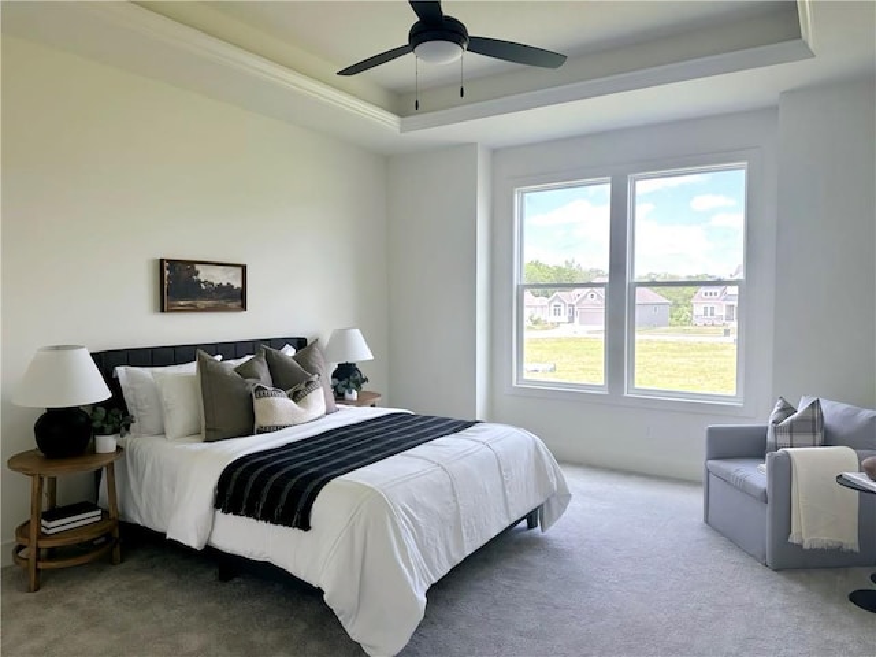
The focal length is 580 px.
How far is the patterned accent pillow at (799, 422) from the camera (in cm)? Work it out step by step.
Edge pixels: (815, 398), (815, 447)
Actual span ~ 28.4 cm
Span in the image = 447 - 398 = 49 px
Depth = focal length * actual span / span in the image = 580 * 28.4 / 49 = 336.2 cm
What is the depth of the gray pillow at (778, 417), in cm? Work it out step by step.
Edge pixels: (791, 403), (766, 451)
Actual span ~ 32.9 cm
Span in the image = sqrt((791 - 766)**2 + (451 - 403)**2) = 54 px
Depth = focal length * actual span / span in the image = 580 * 32.9 / 54 = 353.4 cm
